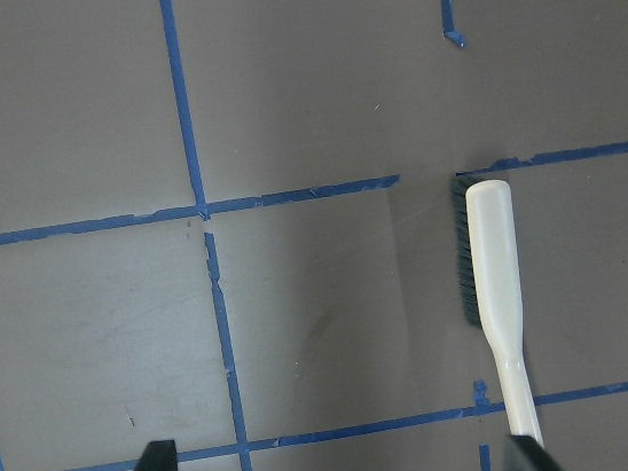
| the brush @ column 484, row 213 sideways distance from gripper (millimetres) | 146 to the right |
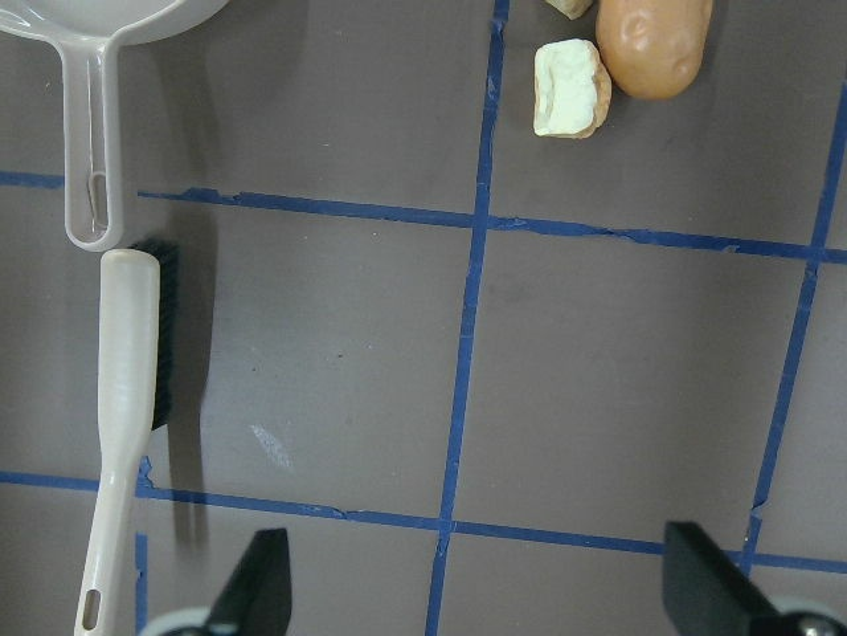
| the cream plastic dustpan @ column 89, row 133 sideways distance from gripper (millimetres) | 213 to the left |
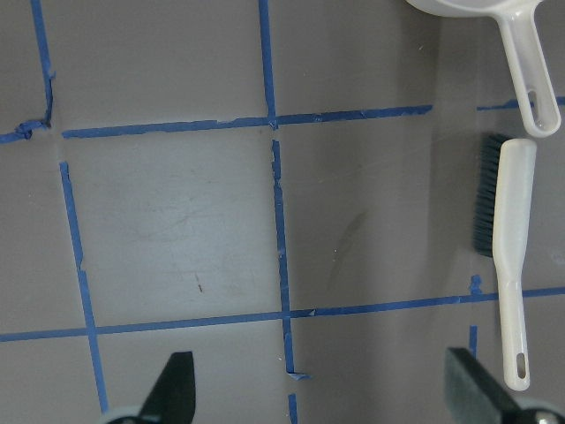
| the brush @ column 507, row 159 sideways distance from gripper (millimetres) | 220 to the right |
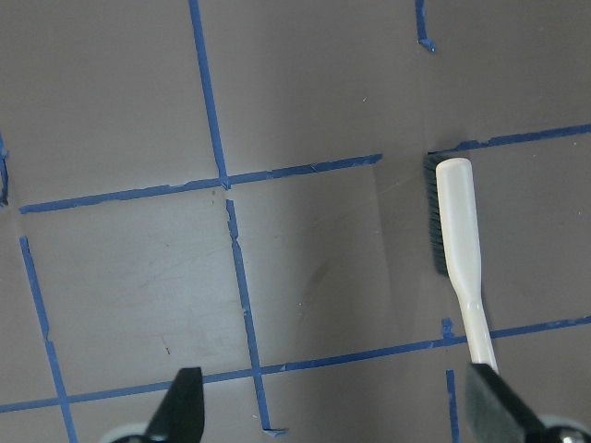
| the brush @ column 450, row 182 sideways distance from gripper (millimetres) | 147 to the right |
